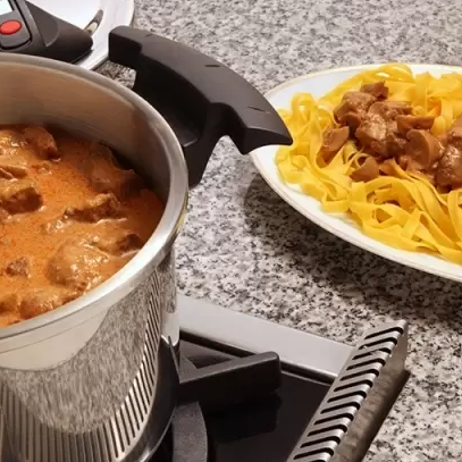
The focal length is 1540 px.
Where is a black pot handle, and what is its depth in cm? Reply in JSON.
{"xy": [198, 98], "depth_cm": 81.7}
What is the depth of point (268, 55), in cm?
124.6
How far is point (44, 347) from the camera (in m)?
0.69
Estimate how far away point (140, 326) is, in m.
0.74
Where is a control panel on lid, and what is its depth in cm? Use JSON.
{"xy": [3, 17], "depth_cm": 109.4}
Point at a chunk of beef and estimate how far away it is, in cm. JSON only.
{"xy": [5, 200], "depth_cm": 80.9}
